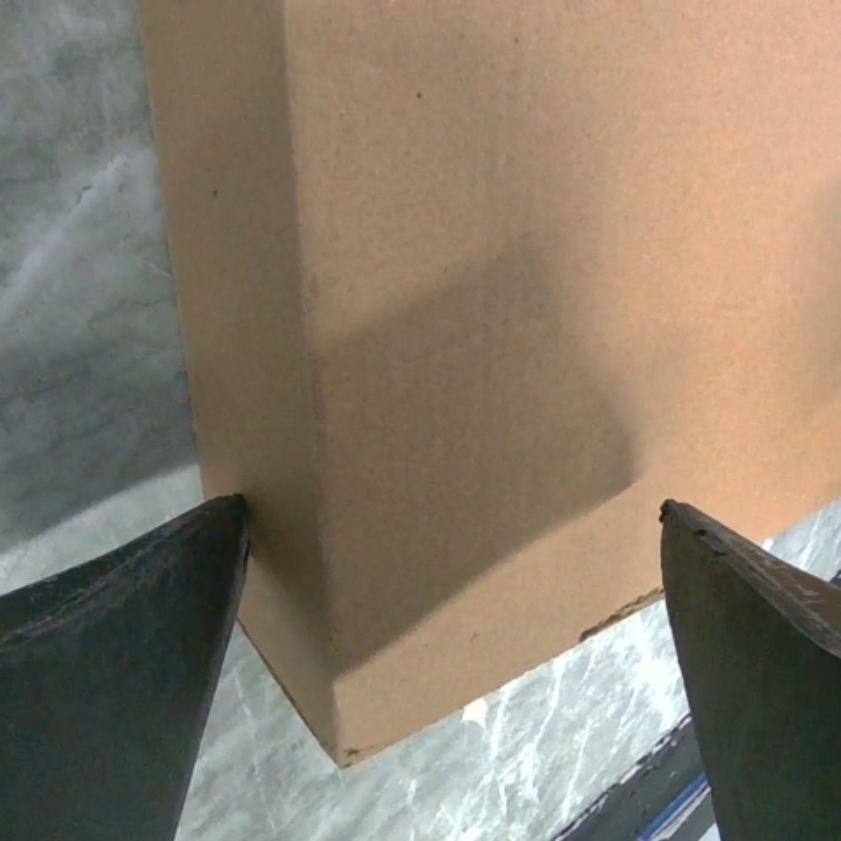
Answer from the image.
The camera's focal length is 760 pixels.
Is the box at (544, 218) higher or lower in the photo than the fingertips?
higher
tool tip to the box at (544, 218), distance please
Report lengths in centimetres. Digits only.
6.0
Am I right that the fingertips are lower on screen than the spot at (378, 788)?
no
